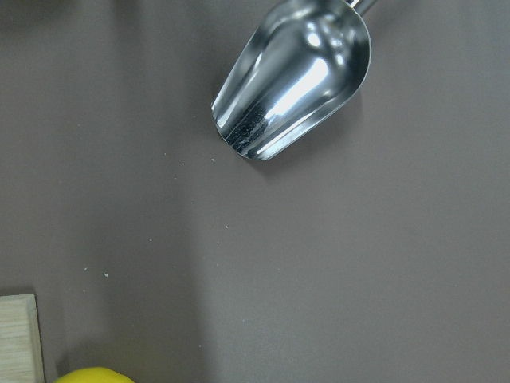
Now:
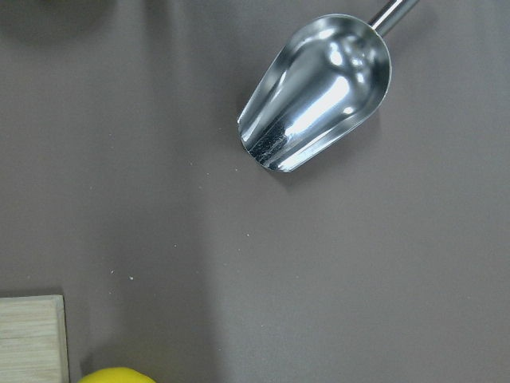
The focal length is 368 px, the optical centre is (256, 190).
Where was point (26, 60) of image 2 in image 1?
out of view
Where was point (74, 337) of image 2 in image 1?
[48, 337]
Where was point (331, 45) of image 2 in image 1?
[309, 25]
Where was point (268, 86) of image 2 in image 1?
[243, 69]
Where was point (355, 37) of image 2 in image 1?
[332, 16]
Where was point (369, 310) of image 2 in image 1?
[353, 301]
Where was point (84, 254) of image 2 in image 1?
[55, 251]
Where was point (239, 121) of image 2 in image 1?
[213, 108]
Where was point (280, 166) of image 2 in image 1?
[259, 153]
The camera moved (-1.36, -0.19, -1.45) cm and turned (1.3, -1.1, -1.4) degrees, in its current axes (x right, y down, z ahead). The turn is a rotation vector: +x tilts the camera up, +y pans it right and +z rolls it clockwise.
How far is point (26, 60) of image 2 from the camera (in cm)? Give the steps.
In image 1: out of view, so can't triangulate
Estimated depth ≈ 36.0 cm
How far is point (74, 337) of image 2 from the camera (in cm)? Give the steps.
In image 1: (48, 337)
Lens distortion: small
Corrected for the turn = (48, 337) rotated by (-1.3, 1.1, 1.4) degrees = (52, 340)
Shift in x = 52 - 74 = -22 px
Pixels from centre = 52 - 256 = -204 px
Depth = (focal length × move right - pixels from centre × move ahead) / shift = (368 × (-1.36) - (-204) × (-1.45)) / (-22) = (-500.48 - 295.8) / (-22) = -796.28 / (-22) = 36.2 cm
